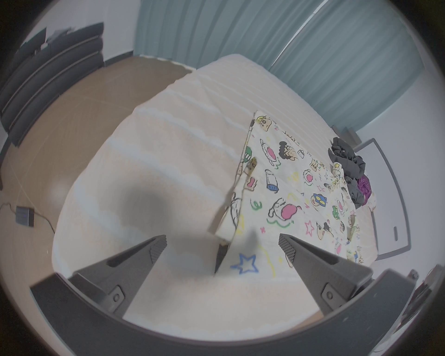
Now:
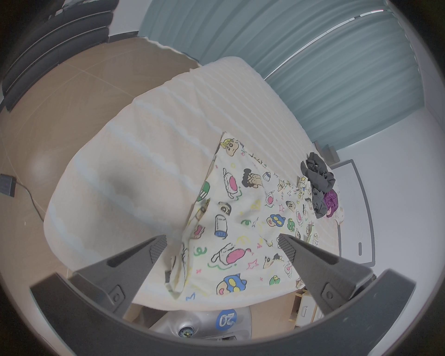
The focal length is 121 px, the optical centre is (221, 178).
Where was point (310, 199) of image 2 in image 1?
[345, 188]
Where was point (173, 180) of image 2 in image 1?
[196, 197]
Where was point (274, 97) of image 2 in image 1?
[283, 86]
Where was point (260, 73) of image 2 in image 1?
[262, 65]
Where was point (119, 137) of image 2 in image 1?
[121, 152]
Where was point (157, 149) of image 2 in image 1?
[169, 159]
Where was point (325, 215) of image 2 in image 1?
[362, 204]
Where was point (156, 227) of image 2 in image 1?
[183, 264]
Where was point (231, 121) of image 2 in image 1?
[250, 114]
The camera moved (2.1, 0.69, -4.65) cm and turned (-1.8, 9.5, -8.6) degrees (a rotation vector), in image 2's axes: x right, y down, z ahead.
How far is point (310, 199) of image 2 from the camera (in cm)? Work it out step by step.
In image 1: (345, 188)
Lens distortion: too large to triangulate
Estimated depth ≈ 48.0 cm
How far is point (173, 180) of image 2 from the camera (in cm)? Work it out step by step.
In image 1: (196, 197)
Lens distortion: small
Corrected for the turn = (196, 197) rotated by (1.8, -9.5, 8.6) degrees = (172, 188)
Shift in y = 188 - 180 = 8 px, too small to triangulate
Estimated depth ≈ 17.0 cm
